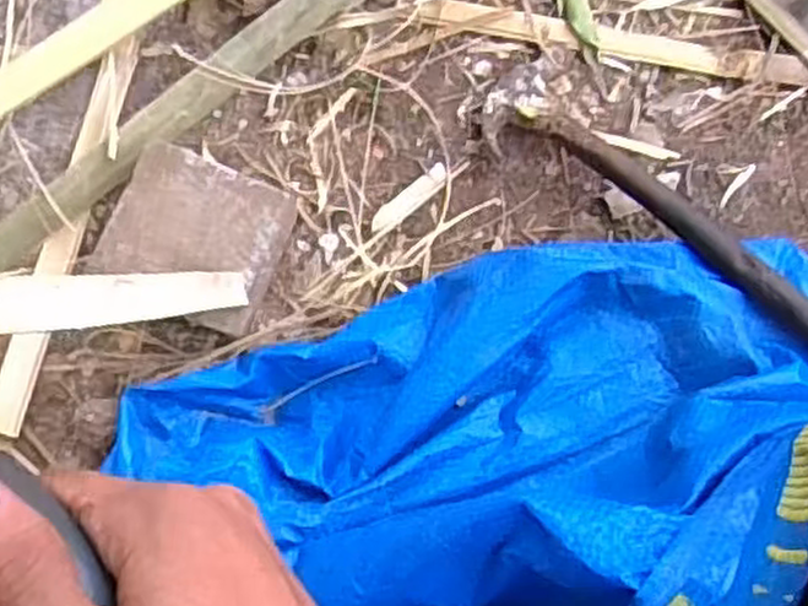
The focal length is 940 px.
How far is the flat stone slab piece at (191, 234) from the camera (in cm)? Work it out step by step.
Endpoints: (117, 204), (274, 273)
Real size: about 11.3 cm
Size in the image = sqrt((274 - 117)^2 + (273 - 204)^2) = 171 px
Depth = focal length * real size / size in the image = 940 * 11.3 / 171 = 62.1 cm
